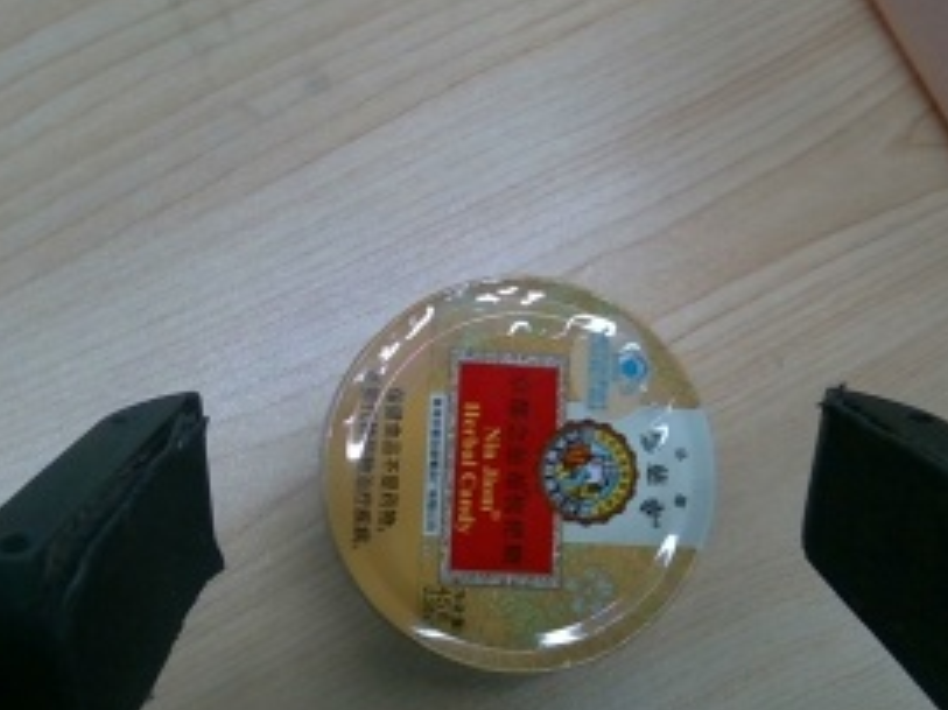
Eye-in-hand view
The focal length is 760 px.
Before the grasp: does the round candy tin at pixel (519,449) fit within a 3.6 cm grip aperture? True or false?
false
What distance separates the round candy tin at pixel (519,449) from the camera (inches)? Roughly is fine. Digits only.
5
